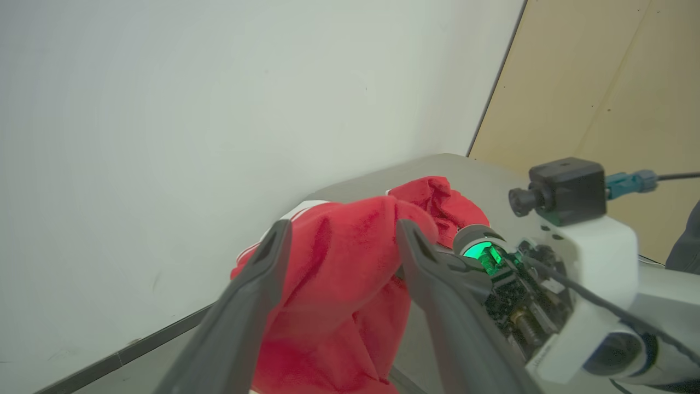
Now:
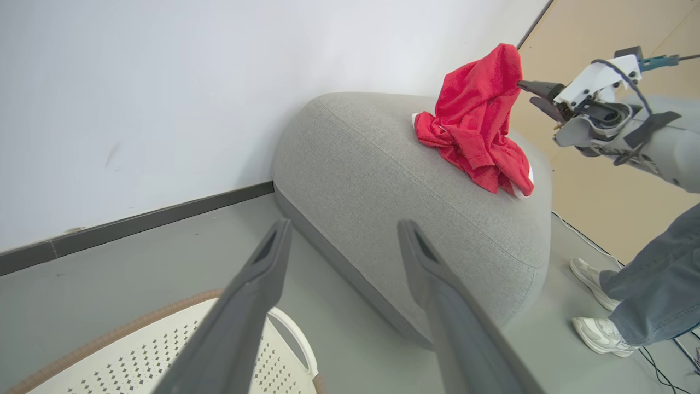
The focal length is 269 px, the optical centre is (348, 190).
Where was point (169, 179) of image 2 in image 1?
[198, 287]
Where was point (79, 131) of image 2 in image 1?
[131, 269]
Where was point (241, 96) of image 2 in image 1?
[244, 213]
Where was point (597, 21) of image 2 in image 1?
[554, 53]
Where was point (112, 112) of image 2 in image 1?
[152, 251]
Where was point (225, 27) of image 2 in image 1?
[222, 174]
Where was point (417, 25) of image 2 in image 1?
[378, 116]
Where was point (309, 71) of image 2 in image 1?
[294, 179]
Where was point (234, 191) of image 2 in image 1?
hidden
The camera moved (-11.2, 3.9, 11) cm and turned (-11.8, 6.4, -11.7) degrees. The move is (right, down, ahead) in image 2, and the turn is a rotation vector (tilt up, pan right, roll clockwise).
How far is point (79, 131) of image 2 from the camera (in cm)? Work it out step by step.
Match in image 1: (131, 269)
Lens distortion: too large to triangulate
Estimated depth: about 32.6 cm
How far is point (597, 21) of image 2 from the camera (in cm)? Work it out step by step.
Match in image 1: (554, 53)
Lens distortion: too large to triangulate
Estimated depth: about 116.0 cm
